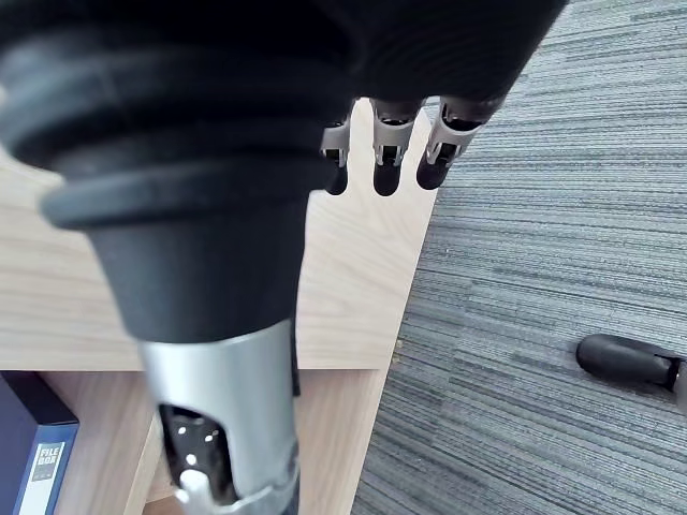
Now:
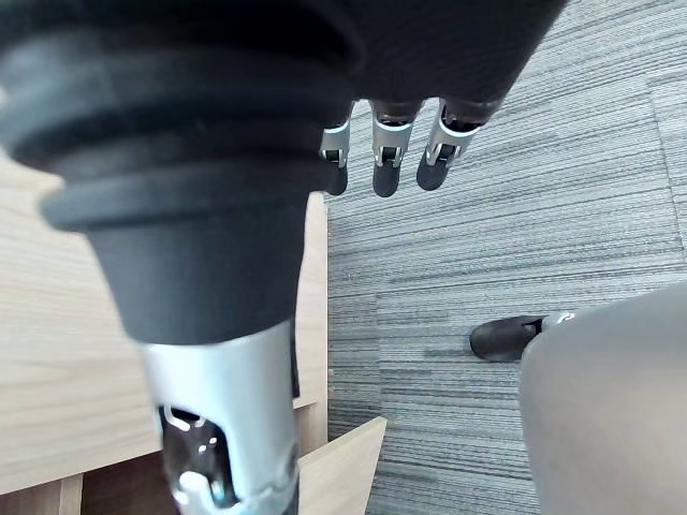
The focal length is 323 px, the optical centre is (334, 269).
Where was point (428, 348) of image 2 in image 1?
[518, 352]
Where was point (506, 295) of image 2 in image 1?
[635, 322]
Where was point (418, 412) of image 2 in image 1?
[485, 413]
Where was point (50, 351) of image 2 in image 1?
hidden
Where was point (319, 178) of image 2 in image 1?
on the gripper
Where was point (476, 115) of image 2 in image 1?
on the gripper
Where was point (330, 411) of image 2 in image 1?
[388, 381]
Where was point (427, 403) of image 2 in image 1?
[499, 408]
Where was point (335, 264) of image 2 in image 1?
[435, 235]
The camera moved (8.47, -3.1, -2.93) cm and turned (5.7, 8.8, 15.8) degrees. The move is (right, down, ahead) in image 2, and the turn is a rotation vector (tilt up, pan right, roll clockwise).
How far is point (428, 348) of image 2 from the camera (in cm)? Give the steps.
Match in image 1: (518, 352)
Lens distortion: small
With the camera's turn undone = (518, 352) rotated by (-5.7, -8.8, -15.8) degrees = (479, 335)
Parallax in x = 479 - 428 = 51 px
Pixels from centre = 479 - 334 = 145 px
Depth = (focal length * move right - pixels from centre * move ahead) / parallax = (323 * 8.47 - 145 * (-2.93)) / 51 = (2735.81 - (-424.85)) / 51 = 3160.66 / 51 = 62.0 cm
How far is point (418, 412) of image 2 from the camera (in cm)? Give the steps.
Match in image 1: (485, 413)
Lens distortion: small
With the camera's turn undone = (485, 413) rotated by (-5.7, -8.8, -15.8) degrees = (470, 402)
Parallax in x = 470 - 418 = 52 px
Pixels from centre = 470 - 334 = 136 px
Depth = (focal length * move right - pixels from centre * move ahead) / parallax = (323 * 8.47 - 136 * (-2.93)) / 52 = (2735.81 - (-398.48)) / 52 = 3134.29 / 52 = 60.3 cm
